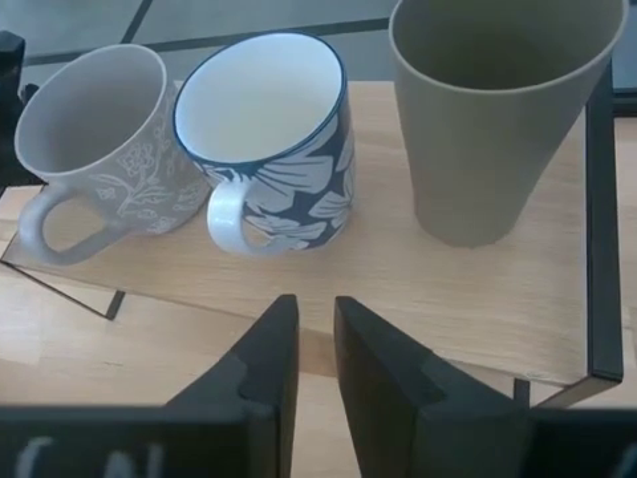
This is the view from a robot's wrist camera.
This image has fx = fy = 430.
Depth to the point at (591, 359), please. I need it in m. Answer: approximately 0.214 m
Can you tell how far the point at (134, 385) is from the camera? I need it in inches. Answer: approximately 16.2 in
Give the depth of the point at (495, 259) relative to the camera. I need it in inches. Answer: approximately 9.8 in
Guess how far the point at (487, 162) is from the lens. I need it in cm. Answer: approximately 17.7 cm
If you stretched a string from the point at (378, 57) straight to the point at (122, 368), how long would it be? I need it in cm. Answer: approximately 164.4 cm
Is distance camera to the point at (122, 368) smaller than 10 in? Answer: no
